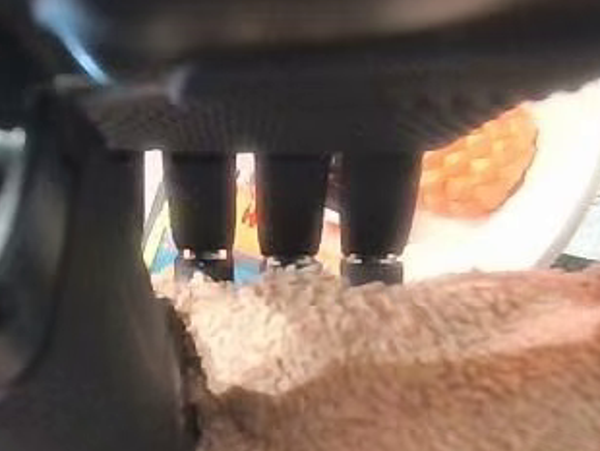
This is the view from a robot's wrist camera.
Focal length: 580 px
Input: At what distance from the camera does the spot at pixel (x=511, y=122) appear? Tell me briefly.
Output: It's about 0.37 m away.
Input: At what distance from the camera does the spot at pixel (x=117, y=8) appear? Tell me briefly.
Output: It's about 0.05 m away.
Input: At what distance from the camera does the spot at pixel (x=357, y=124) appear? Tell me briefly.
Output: It's about 0.07 m away.
